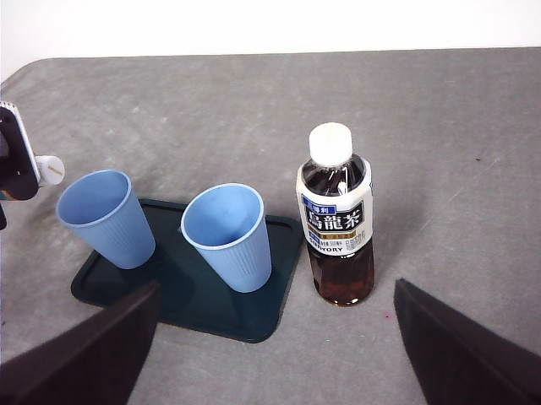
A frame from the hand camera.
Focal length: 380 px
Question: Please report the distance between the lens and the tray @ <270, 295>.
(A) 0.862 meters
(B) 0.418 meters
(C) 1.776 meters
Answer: B

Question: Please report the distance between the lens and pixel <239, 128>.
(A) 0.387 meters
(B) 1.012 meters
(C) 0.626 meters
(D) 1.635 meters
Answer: C

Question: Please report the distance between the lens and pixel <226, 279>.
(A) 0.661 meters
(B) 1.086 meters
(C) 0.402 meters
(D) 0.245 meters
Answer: C

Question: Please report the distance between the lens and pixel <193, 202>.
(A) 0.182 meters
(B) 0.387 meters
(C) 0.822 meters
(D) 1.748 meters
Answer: B

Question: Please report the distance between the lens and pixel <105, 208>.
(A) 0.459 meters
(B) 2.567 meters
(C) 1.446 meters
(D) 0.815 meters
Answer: A

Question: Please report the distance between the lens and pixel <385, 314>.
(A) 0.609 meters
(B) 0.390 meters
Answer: B

